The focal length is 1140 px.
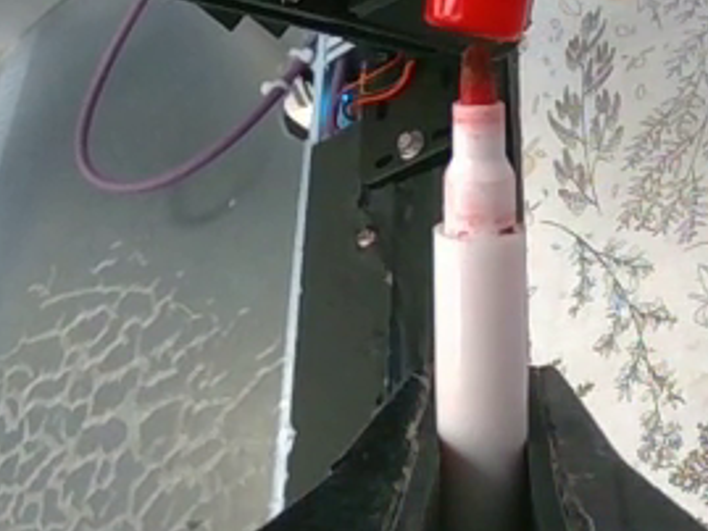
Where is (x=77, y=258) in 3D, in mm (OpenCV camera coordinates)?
(-170, -4, 741)

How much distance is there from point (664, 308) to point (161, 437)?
28.5cm

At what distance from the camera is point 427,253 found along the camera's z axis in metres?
0.512

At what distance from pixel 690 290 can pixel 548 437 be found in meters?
0.314

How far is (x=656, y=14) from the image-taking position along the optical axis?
1.591ft

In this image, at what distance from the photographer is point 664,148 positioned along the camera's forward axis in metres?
0.448

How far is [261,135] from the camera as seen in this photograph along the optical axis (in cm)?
65.8

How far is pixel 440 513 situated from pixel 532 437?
0.013 meters

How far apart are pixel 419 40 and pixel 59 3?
2.792 ft

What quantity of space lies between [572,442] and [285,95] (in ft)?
1.836

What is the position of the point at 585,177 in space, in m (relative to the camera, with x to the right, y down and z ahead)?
(0.098, -0.037, 0.471)

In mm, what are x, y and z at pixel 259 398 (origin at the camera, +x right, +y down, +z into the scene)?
(-42, 63, 552)

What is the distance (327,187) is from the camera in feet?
1.932

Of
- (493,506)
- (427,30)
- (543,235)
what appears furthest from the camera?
(543,235)

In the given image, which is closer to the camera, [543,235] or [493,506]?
[493,506]

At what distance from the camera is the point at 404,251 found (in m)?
0.525

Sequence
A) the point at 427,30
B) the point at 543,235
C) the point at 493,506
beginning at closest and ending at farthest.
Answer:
1. the point at 493,506
2. the point at 427,30
3. the point at 543,235

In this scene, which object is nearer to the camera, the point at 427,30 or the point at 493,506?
the point at 493,506

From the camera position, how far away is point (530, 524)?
0.112 meters

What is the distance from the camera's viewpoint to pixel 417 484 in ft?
0.335

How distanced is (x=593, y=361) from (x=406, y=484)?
336 millimetres

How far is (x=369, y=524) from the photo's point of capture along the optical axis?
0.092 m
